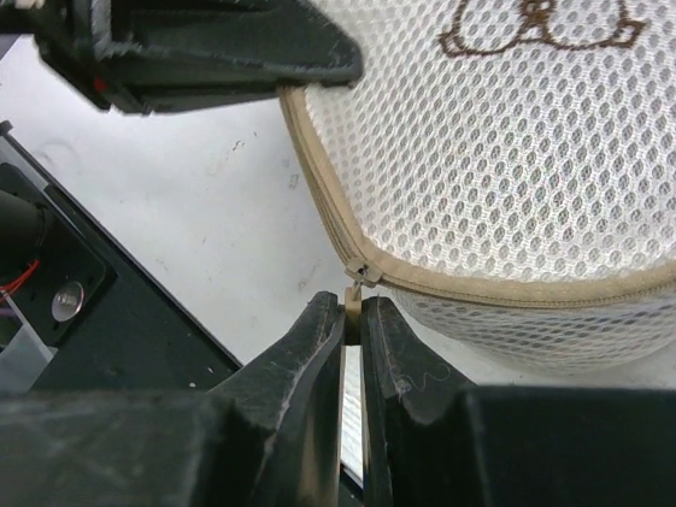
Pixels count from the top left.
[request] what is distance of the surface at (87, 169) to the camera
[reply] Its depth is about 44.1 centimetres.
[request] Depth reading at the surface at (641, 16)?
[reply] 13.1 centimetres.
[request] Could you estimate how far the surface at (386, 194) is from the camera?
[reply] Somewhere near 14.4 centimetres.
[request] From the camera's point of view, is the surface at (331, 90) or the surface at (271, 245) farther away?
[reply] The surface at (271, 245).
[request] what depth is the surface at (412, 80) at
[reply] I'd estimate 15.3 centimetres.
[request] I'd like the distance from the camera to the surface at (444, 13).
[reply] 15.4 centimetres from the camera.
